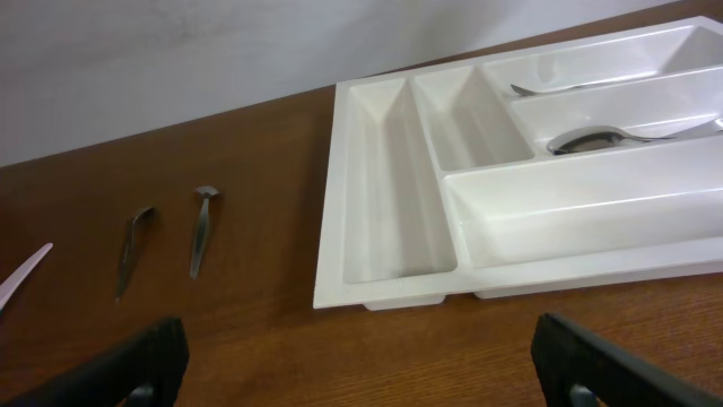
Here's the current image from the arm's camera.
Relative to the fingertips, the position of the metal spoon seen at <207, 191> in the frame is higher.
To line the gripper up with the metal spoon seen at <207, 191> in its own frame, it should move 17.5 centimetres left and 9.5 centimetres down.
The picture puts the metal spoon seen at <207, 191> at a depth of 41.0 centimetres.
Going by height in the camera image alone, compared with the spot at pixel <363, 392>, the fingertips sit higher.
